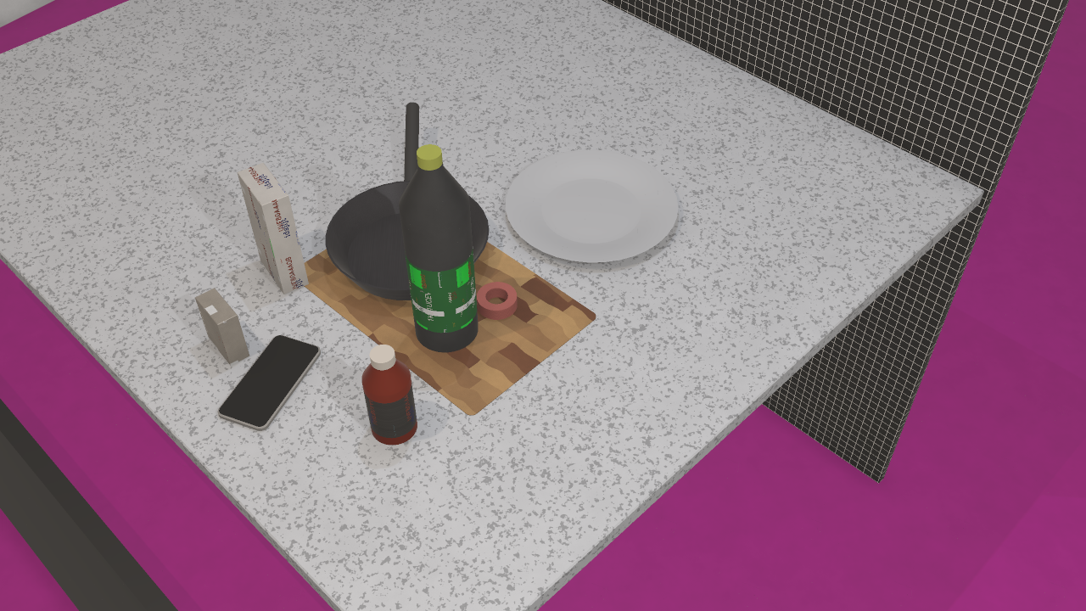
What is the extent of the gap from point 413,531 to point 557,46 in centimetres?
106.2

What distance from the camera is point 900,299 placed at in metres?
1.960

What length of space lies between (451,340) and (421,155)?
291 millimetres

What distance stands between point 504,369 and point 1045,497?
1405mm

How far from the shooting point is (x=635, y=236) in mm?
1624

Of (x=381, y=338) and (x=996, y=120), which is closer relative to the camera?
(x=381, y=338)

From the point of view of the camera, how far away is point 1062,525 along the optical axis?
2.207 meters

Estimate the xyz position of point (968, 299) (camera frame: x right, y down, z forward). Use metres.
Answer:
(1.055, -0.016, 2.659)

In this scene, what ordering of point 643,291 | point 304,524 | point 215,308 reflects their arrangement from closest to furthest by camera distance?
1. point 304,524
2. point 215,308
3. point 643,291

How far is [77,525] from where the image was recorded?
103.6 cm

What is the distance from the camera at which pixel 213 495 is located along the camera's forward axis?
2267 millimetres

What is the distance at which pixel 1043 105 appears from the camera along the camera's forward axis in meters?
3.221

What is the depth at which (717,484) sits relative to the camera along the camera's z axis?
2280 mm

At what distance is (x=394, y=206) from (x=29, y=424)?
4.101 ft

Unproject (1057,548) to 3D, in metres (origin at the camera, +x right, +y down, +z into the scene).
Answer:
(1.041, 0.492, 2.169)

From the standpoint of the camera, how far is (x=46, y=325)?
2610 millimetres

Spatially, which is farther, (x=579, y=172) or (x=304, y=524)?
(x=579, y=172)

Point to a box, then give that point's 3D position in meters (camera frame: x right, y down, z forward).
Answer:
[273,227], at (-0.368, -0.106, 1.464)

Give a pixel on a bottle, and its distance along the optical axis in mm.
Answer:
[439, 255], 1341 mm
